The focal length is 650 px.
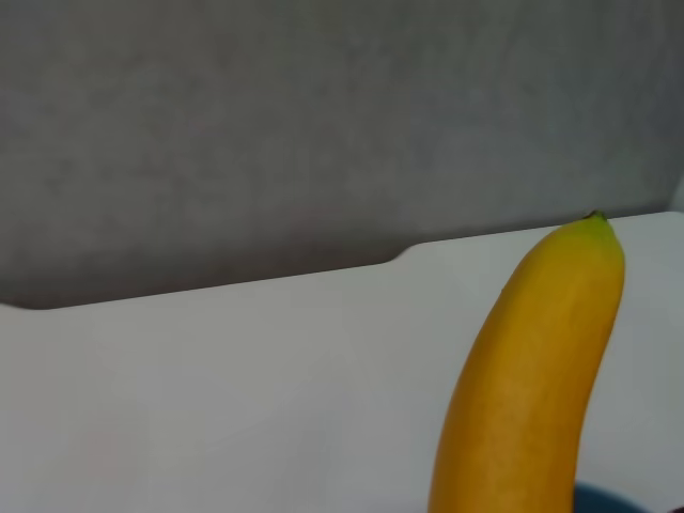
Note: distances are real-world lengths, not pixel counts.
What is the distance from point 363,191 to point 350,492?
288 millimetres

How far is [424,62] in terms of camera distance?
0.539 meters

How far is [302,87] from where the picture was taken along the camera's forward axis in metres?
0.515

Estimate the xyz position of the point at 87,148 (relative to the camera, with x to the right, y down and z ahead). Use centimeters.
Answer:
(-18.3, -8.2, 48.5)

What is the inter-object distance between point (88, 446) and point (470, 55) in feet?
1.368

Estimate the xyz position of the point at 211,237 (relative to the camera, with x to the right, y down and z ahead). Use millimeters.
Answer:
(-108, -19, 569)

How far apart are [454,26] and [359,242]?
0.698 feet

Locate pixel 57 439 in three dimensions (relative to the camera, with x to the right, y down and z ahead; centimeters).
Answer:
(-17.1, 11.1, 40.5)

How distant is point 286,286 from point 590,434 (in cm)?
26.0

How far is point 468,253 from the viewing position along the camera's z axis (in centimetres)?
63.6

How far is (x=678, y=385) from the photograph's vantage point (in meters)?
0.502

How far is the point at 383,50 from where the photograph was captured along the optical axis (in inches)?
20.49

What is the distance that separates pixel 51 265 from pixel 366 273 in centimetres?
26.3

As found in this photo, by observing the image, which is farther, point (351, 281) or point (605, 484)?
point (351, 281)

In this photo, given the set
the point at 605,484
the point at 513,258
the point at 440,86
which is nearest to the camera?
the point at 605,484

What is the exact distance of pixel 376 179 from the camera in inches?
23.37

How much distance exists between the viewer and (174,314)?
516 millimetres

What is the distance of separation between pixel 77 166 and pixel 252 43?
15.9 centimetres

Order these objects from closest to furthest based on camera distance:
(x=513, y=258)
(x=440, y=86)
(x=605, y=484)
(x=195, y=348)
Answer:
(x=605, y=484)
(x=195, y=348)
(x=440, y=86)
(x=513, y=258)

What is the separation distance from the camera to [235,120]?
1.681ft

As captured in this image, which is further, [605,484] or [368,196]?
[368,196]

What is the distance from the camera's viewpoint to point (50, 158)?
18.88 inches

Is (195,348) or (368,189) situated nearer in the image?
(195,348)
